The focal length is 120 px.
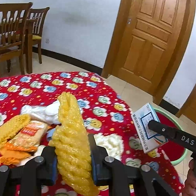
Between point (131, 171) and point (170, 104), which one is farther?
point (170, 104)

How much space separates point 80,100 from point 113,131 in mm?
125

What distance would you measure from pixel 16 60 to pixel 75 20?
1166 millimetres

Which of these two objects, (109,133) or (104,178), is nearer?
(104,178)

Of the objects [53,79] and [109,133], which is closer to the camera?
[109,133]

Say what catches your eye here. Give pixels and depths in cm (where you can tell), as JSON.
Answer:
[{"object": "crumpled white plastic bag", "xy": [42, 113], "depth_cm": 21.6}, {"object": "yellow foam-net fruit sleeve", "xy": [72, 146]}, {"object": "orange snack wrapper", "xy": [30, 133], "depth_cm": 16.0}]

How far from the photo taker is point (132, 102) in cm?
149.5

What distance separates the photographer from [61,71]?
1640 mm

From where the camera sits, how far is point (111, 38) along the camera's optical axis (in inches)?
58.57

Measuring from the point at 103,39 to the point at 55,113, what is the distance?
1573mm

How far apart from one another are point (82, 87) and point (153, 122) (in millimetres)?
246

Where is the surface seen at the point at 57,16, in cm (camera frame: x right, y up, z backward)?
(-57.4, 133.3, -154.4)

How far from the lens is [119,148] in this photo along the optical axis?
182mm

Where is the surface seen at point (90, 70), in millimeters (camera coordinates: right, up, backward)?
(-109, 422, -1832)

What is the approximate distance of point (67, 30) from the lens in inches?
64.15

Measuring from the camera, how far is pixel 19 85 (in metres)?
0.307

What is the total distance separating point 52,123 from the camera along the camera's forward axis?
223mm

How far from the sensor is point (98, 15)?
1363 mm
